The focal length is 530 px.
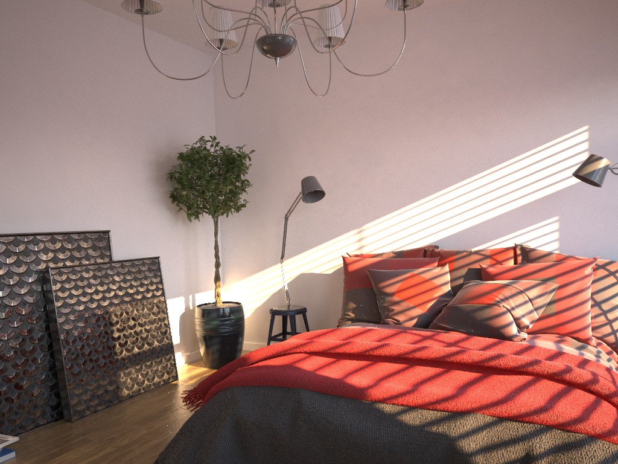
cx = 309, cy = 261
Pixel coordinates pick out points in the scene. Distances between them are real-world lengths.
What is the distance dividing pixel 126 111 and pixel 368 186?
208 centimetres

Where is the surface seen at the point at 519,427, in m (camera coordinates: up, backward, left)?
(-0.64, -2.07, -0.82)

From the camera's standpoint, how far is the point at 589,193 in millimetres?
3870

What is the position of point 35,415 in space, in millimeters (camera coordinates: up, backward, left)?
(-977, -3397, 1736)

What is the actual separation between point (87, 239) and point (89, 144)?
72cm

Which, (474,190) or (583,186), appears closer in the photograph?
(583,186)

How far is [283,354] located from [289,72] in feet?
9.92

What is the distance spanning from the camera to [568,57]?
12.7ft

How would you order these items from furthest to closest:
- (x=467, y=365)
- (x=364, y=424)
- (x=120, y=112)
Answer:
(x=120, y=112)
(x=467, y=365)
(x=364, y=424)

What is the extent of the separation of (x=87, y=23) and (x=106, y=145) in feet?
2.90

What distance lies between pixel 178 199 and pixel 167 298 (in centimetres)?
88

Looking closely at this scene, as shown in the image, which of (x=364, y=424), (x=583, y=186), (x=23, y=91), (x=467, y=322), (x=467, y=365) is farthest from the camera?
(x=583, y=186)

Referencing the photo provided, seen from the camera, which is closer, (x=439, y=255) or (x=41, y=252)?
(x=41, y=252)

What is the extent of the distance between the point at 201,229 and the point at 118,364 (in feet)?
5.45

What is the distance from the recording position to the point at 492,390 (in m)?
2.22

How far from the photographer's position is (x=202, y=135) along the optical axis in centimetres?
512

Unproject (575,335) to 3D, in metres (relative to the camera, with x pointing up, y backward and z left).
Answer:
(-0.45, -3.21, -1.60)

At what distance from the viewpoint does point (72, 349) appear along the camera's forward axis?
11.6ft

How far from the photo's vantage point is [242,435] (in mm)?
2512

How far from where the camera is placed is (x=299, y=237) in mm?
4974

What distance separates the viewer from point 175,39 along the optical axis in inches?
187

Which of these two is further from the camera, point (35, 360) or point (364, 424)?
point (35, 360)

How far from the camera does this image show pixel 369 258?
4173 mm
